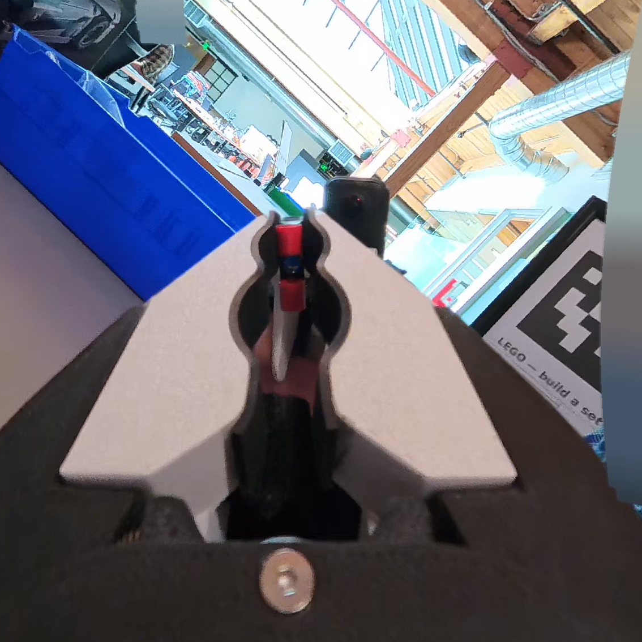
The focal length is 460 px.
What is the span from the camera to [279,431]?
0.403 ft

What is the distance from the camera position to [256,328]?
0.352 feet

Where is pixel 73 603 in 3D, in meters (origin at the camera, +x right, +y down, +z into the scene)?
(-0.026, 0.029, 0.050)

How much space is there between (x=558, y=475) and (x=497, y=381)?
1.7cm

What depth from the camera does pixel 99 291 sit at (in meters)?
0.347

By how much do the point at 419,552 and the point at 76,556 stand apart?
40mm

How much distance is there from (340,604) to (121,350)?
55mm

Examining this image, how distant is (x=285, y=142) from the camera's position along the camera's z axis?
338.0 cm

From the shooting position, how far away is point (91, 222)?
0.376 meters

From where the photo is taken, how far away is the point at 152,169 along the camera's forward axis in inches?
13.99

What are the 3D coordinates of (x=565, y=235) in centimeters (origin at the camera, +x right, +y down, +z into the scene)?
(35.8, -13.5, 69.0)

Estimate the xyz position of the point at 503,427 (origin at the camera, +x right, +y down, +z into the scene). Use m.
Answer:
(0.027, 0.015, 0.075)

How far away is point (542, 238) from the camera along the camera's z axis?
13.964 ft

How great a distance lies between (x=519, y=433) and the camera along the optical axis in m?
0.074

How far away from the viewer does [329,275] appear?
103mm
